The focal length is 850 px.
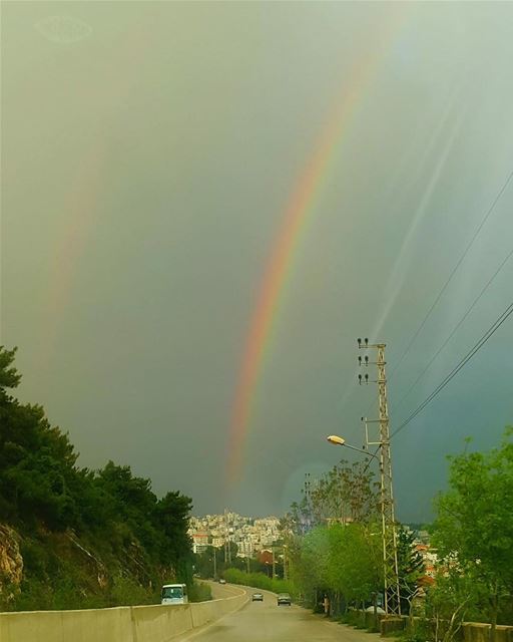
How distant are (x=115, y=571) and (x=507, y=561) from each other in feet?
159

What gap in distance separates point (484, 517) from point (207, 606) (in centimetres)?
3837

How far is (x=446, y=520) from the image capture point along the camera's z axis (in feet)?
70.0

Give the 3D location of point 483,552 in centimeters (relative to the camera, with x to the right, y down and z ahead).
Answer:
(538, 547, 2009)

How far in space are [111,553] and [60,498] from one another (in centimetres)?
1624

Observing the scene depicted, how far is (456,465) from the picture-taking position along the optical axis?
2119 cm

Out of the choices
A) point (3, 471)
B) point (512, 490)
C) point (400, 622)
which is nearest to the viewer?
point (512, 490)

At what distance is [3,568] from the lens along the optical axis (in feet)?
128

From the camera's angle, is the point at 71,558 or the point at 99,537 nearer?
the point at 71,558

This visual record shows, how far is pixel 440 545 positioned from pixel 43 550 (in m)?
32.2

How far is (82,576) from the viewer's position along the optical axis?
171 feet

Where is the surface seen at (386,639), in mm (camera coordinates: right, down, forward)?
(5444, 13348, 35594)

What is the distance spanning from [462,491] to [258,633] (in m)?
19.1

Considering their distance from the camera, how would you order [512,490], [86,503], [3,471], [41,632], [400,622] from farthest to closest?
1. [86,503]
2. [3,471]
3. [400,622]
4. [512,490]
5. [41,632]

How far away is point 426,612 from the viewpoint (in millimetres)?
23234

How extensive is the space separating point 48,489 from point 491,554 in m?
38.8

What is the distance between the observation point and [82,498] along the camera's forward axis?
65312mm

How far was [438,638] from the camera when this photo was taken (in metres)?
22.2

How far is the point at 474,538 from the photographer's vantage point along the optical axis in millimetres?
20078

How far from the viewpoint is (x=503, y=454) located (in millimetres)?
19969

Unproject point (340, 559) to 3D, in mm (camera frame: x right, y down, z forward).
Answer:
(5387, 15323, 54625)

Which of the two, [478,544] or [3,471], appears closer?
[478,544]
